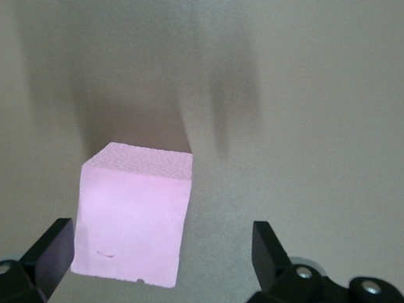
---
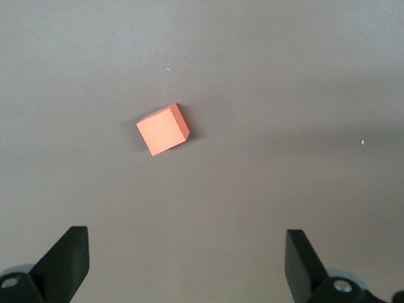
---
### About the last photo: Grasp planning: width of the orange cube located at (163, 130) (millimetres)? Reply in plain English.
The span of the orange cube located at (163, 130) from edge to edge is 76 mm.

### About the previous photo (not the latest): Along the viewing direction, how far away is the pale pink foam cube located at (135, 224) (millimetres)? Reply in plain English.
Measured from the camera, the pale pink foam cube located at (135, 224) is 164 mm away.

